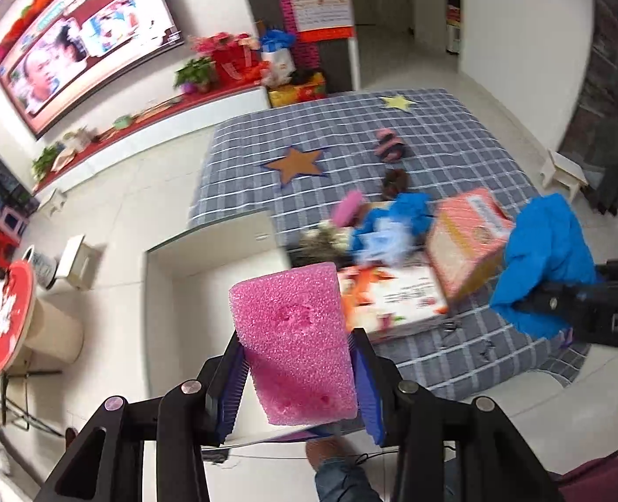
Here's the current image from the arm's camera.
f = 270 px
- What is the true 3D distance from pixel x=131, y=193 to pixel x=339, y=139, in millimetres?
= 1634
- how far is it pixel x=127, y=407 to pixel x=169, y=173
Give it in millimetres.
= 1886
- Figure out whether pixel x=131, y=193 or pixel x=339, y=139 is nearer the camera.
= pixel x=339, y=139
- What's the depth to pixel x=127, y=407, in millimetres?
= 59
